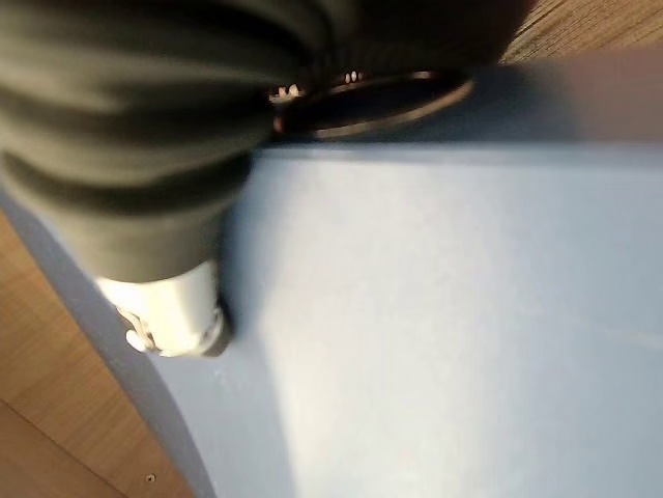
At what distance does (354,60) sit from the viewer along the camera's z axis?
7.7cm

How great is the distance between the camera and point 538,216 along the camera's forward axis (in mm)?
52

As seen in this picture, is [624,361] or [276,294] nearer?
[624,361]

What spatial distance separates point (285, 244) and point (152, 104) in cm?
4.3

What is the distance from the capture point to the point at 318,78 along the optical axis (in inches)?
3.04

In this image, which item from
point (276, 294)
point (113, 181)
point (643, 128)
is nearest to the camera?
point (643, 128)

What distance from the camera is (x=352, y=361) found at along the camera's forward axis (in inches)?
3.69

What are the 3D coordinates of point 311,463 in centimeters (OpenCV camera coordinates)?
(-0.2, 8.4, 13.9)

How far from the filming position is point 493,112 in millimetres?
60

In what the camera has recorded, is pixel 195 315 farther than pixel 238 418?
No

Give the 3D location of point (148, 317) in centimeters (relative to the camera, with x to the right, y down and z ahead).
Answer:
(-5.3, 1.7, 10.5)

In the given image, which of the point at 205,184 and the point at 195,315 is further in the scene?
the point at 195,315

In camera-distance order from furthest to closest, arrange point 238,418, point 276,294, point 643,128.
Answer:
point 238,418 > point 276,294 > point 643,128

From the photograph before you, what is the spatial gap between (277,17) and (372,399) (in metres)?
0.09

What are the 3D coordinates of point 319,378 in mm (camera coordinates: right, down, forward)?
(1, 37, 107)

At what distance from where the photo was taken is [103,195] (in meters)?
0.07

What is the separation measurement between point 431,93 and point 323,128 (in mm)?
25

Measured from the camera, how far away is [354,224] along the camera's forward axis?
72 millimetres

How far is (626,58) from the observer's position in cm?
6.3

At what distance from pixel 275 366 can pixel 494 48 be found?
0.13 m

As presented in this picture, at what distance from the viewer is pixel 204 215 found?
8.1 cm

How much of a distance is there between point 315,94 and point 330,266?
0.138 ft

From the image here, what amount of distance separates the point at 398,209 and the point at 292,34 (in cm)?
3.9
